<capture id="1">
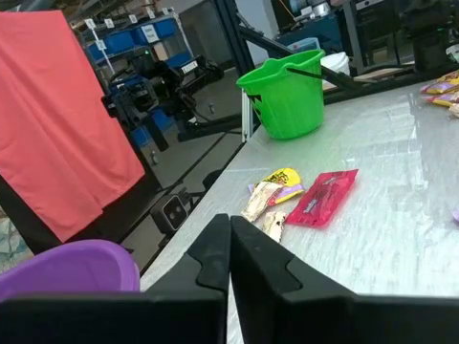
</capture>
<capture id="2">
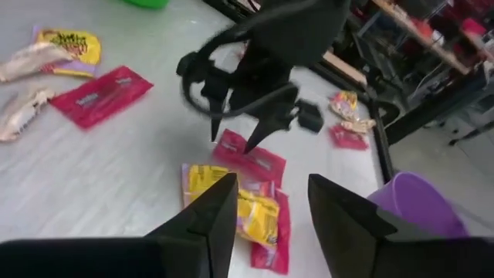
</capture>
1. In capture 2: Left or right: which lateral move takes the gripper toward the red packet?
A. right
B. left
B
